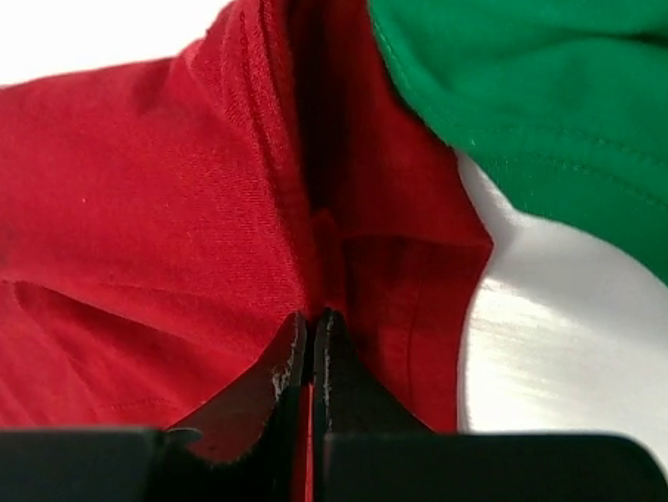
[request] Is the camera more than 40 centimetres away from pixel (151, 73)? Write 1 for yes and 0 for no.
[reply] 0
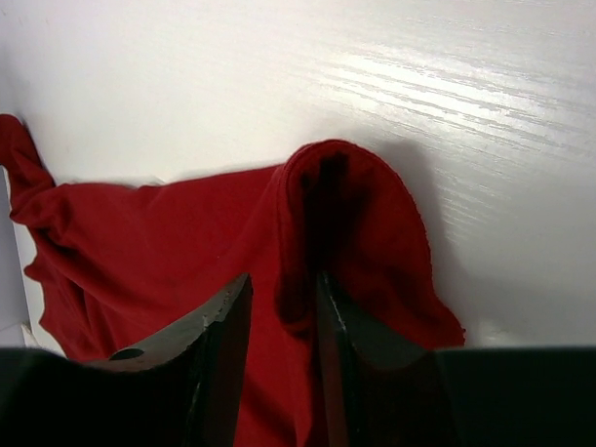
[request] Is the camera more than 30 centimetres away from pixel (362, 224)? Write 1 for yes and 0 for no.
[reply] 0
